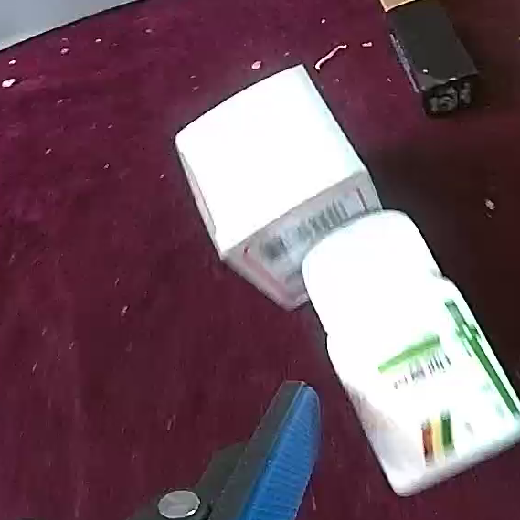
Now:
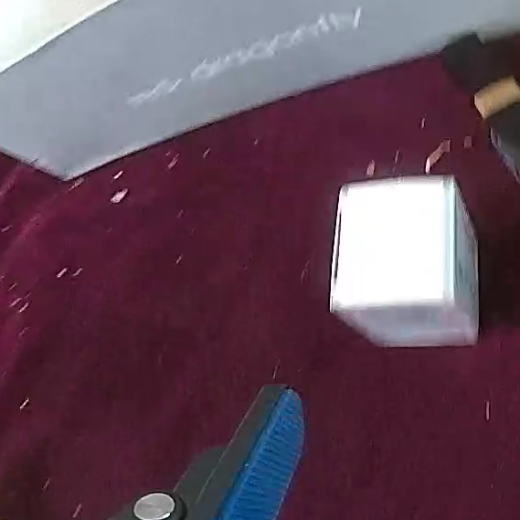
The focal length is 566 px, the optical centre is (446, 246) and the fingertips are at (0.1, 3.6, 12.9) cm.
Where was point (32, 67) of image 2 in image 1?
out of view
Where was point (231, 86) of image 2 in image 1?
out of view
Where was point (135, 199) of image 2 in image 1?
[22, 86]
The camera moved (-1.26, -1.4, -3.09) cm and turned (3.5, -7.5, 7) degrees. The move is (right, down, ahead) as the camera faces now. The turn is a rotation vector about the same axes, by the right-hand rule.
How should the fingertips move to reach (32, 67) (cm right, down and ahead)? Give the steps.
Match in image 1: out of view, so can't triangulate
Depth by eye ≈ 18.6 cm
Right of the camera ≈ -17.8 cm
Down from the camera ≈ -7.7 cm
From the fingertips = (right, down, depth) − fingertips = (-17.8, -7.7, 18.6) − (0.1, 3.6, 12.9) = (-17.9, -11.3, 5.7) cm
Between the fingers? no
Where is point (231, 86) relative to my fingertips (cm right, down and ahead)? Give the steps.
Match in image 1: out of view, so can't triangulate
Depth by eye ≈ 22.9 cm
Right of the camera ≈ -9.4 cm
Down from the camera ≈ -7.0 cm
From the fingertips = (right, down, depth) − fingertips = (-9.4, -7.0, 22.9) − (0.1, 3.6, 12.9) = (-9.5, -10.6, 10.0) cm
Between the fingers? no
